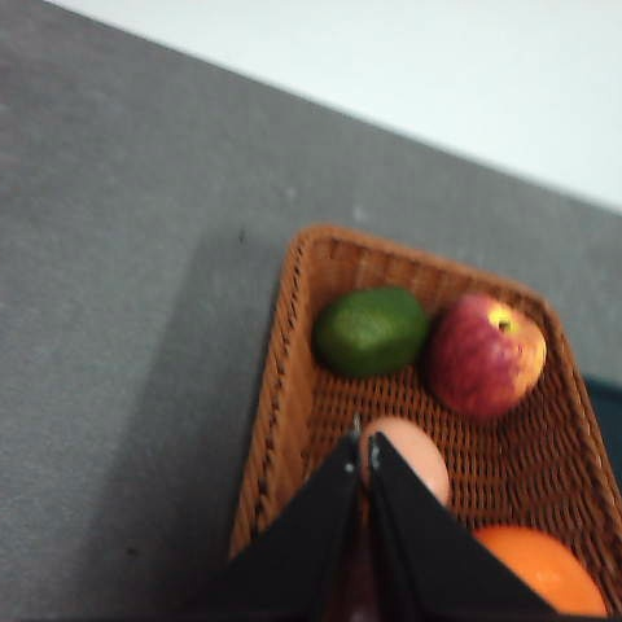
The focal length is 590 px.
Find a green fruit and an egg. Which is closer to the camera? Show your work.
Green fruit: at (371, 333), depth ≈ 34.4 cm
Egg: at (420, 452), depth ≈ 30.6 cm
Depths: 30.6 < 34.4
Answer: egg
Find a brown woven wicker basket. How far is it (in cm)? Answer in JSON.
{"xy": [531, 469], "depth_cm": 35.8}
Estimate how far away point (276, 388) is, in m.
0.289
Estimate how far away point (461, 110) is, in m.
0.678
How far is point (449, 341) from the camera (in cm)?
35.9
